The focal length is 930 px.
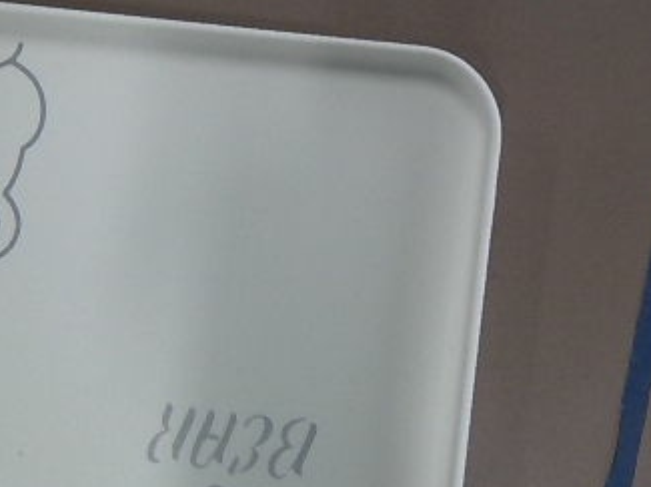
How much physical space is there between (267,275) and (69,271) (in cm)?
8.0

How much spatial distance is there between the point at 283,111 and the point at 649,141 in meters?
0.144

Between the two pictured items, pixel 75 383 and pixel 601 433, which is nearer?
pixel 601 433

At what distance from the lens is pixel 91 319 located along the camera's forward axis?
0.384 metres

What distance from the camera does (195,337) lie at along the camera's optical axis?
0.378 m

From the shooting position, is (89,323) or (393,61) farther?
(89,323)

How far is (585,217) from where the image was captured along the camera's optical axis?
351 mm

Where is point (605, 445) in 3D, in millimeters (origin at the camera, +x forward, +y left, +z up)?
(356, -108, -78)

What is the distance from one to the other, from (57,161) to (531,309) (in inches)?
7.79

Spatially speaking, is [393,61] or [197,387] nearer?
[393,61]

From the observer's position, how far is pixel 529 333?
35.7cm

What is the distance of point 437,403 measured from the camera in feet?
1.189

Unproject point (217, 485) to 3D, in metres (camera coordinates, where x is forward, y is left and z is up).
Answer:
(0.379, 0.042, -0.094)

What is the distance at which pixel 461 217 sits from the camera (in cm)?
35.6

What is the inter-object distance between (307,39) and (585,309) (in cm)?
15.0

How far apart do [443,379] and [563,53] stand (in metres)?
0.135

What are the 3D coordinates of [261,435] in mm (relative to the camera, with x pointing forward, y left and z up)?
(376, 24, -75)

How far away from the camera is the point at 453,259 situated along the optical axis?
358 millimetres

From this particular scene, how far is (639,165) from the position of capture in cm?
34.7

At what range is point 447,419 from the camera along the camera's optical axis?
0.362 m

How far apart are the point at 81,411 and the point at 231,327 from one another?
0.069 meters
